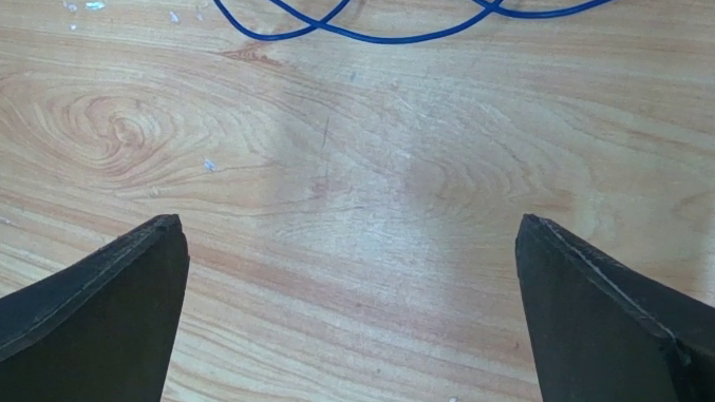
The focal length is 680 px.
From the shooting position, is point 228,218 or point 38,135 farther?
point 38,135

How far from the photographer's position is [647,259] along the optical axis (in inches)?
7.46

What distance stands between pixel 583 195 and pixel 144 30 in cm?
16.5

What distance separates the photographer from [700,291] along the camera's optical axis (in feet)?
0.608

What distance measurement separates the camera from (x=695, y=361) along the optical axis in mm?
73

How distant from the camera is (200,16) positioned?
237mm

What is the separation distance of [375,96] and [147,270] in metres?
0.111

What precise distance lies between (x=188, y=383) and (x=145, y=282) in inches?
5.80

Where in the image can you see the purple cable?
[382,36]

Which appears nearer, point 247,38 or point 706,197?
point 706,197

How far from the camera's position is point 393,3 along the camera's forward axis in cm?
20.9

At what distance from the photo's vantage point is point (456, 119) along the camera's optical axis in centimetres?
20.6

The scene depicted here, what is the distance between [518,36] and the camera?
19.6cm

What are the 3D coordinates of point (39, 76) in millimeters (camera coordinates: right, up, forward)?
(-129, 51, 270)

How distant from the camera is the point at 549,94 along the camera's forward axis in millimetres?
194

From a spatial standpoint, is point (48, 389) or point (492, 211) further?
point (492, 211)

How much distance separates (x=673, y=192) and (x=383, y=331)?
97 mm

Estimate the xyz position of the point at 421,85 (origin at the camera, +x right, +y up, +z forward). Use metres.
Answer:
(0.020, 0.036, 0.209)
